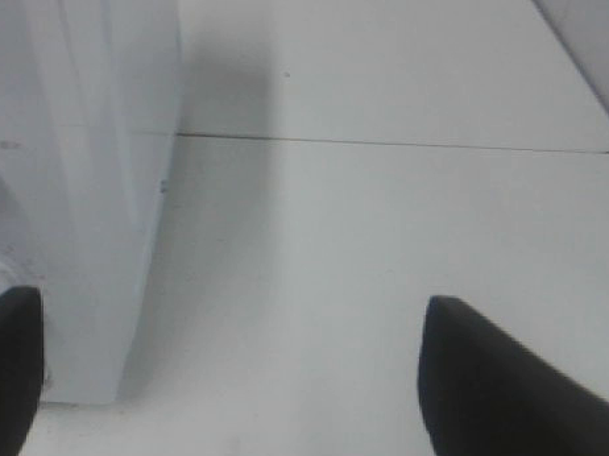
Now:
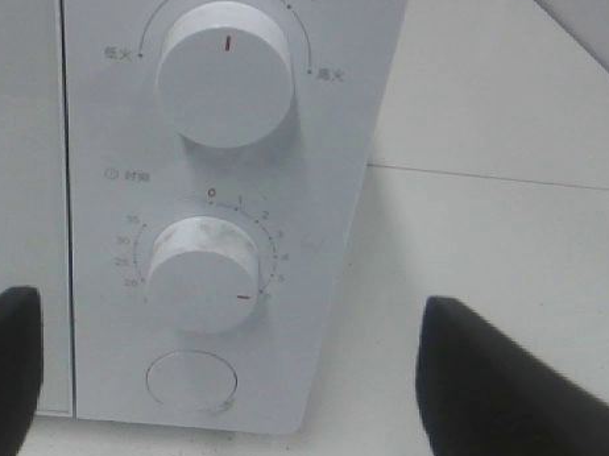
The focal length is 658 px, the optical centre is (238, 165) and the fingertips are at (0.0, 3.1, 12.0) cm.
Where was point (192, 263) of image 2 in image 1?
out of view
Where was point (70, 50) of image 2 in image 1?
out of view
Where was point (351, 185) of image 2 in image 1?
[66, 223]
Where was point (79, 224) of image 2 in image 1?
out of view
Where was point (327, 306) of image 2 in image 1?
[94, 311]
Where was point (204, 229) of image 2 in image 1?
out of view
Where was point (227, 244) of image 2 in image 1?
out of view
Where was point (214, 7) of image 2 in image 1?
out of view
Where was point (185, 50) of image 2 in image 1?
out of view
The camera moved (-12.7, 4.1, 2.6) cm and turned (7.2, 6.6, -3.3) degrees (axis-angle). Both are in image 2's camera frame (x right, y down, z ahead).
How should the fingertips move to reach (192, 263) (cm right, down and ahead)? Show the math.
In image 1: out of view, so can't triangulate
Depth ≈ 20.1 cm
Right of the camera = (x - centre x) * depth / focal length = (192 - 238) * 20.1 / 658 = -1.4 cm
Down from the camera = (y - centre y) * depth / focal length = (263 - 165) * 20.1 / 658 = 3.0 cm
Offset = (right, down, depth) - fingertips = (-1.4, 3.0, 20.1) - (0.0, 3.1, 12.0) = (-1.4, -0.1, 8.1) cm
Would closing now pinch that exact spot? no
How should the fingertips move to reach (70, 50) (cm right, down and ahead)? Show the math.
In image 1: out of view, so can't triangulate
Depth ≈ 18.2 cm
Right of the camera = (x - centre x) * depth / focal length = (70 - 238) * 18.2 / 658 = -4.6 cm
Down from the camera = (y - centre y) * depth / focal length = (50 - 165) * 18.2 / 658 = -3.2 cm
Offset = (right, down, depth) - fingertips = (-4.6, -3.2, 18.2) - (0.0, 3.1, 12.0) = (-4.6, -6.3, 6.2) cm
Would closing now pinch that exact spot? no
